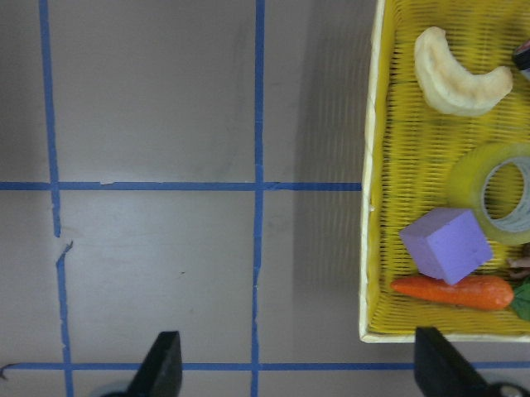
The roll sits 342 mm from the gripper's fingertips.
